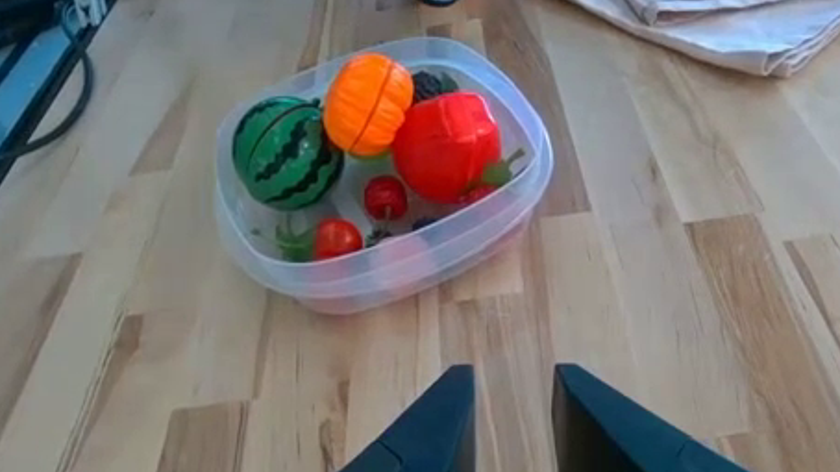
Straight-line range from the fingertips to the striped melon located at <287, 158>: 0.232 meters.
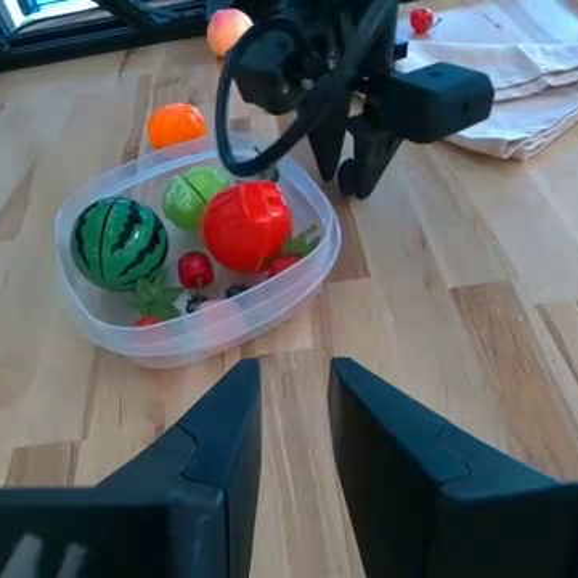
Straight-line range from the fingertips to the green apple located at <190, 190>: 0.247 meters.
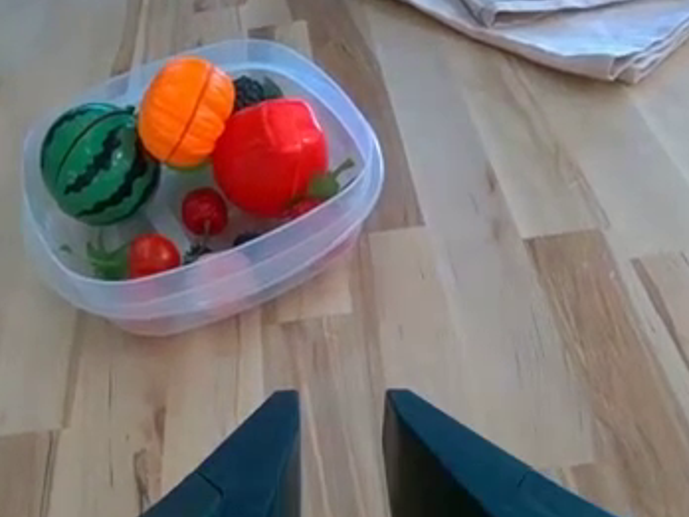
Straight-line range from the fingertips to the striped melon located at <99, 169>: 0.231 meters.
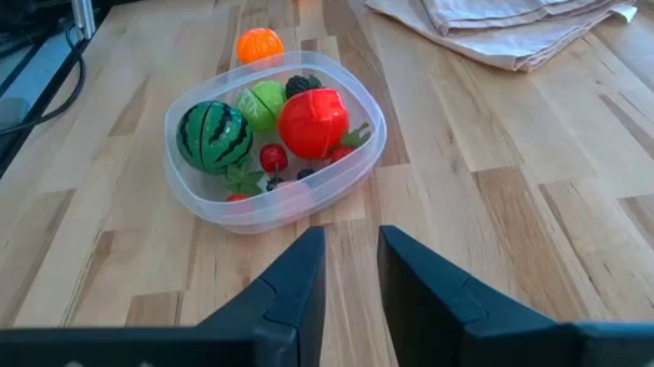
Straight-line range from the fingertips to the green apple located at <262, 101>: 0.239 meters.
